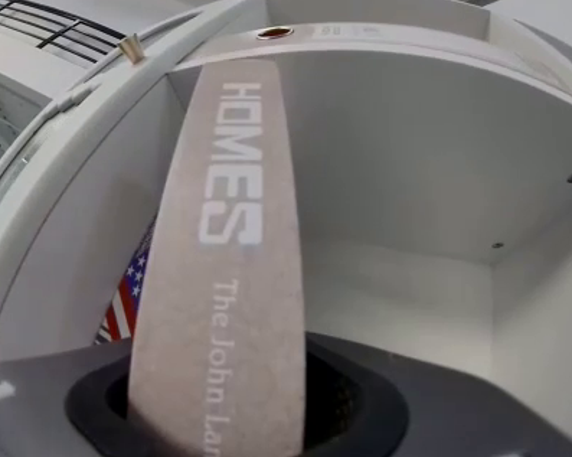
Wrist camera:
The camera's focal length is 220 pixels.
What distance is there between the spot at pixel (x=198, y=231) and the book located at (x=224, y=251)? Round it. Spell it out.
Answer:
One centimetre
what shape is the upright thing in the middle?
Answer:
it's a long, narrow strip, roughly rectangular and a bit narrower at the top.
The spot at pixel (x=268, y=85): more than 4 centimetres from the lens or not? True or false?
Answer:
True
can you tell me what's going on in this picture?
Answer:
a pale pinkish-beige thing that looks like a book spine, with "HOMES" printed on it, stands upright in front of a white shelf compartment. a dark gripper part with an opening is at the bottom, and something with a stars and stripes pattern shows off to the left.
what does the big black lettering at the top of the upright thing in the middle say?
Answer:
the big lettering is white, not black, and it says "HOMES".
For the log: distance between the spot at pixel (x=267, y=46) and the spot at pixel (x=150, y=129)? Round it. Spell it out.
Answer:
Ten centimetres
